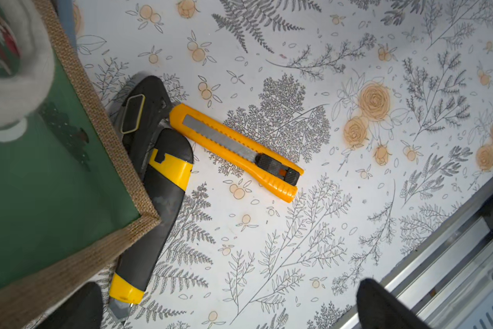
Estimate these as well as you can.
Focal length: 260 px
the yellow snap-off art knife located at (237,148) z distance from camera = 25.7 cm
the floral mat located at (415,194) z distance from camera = 29.7 cm
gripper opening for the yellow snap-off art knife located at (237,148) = 2.8 cm
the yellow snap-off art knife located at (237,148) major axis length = 13.8 cm
